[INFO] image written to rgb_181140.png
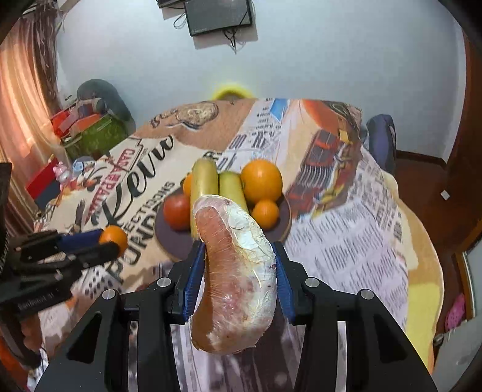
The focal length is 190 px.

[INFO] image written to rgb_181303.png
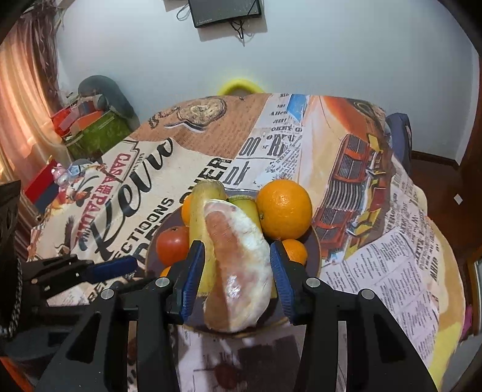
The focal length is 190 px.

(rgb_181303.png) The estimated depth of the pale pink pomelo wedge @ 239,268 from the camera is five inches.
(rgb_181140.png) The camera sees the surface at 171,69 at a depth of forty-two inches.
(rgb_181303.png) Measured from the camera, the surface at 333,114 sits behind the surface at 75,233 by four inches.
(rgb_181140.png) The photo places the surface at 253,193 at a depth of ten inches.
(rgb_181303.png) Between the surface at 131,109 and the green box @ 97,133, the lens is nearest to the green box @ 97,133.
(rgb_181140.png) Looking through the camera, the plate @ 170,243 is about nine inches away.
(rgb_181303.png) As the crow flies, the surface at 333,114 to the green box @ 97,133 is fifty-nine inches.
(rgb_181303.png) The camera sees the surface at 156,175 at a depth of thirteen inches.
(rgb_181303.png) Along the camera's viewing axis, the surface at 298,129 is fourteen inches out.
